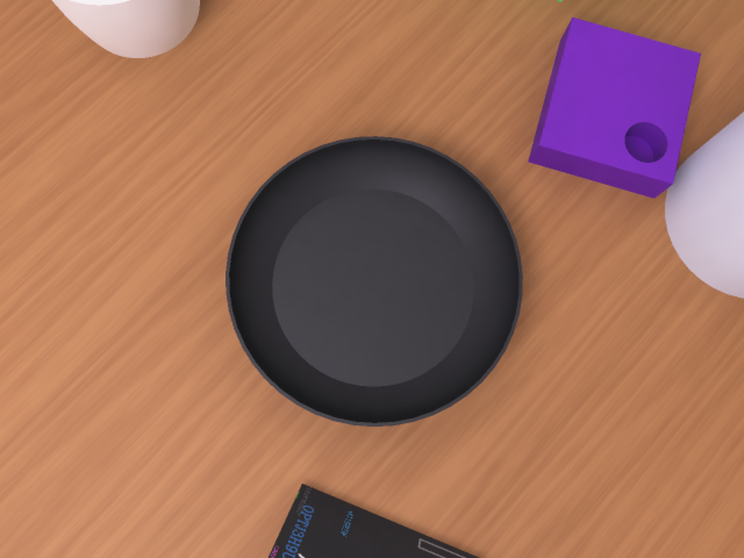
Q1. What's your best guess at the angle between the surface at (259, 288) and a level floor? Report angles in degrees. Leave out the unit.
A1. 40

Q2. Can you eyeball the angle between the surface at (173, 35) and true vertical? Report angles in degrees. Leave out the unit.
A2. 11

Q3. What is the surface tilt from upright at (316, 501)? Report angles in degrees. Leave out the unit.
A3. 36

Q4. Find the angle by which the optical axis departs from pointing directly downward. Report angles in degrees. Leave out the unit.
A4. 13

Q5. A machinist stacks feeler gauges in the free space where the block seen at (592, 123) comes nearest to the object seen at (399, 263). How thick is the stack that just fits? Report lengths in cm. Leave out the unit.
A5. 3.3

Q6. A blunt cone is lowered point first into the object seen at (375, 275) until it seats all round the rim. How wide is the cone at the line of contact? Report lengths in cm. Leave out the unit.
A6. 12.3

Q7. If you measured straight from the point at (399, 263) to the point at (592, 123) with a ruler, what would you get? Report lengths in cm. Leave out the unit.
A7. 10.8

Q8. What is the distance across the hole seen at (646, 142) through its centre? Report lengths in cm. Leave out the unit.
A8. 2.0

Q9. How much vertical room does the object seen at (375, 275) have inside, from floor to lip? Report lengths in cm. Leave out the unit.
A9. 2.0

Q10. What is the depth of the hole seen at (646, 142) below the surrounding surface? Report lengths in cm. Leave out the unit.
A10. 1.6

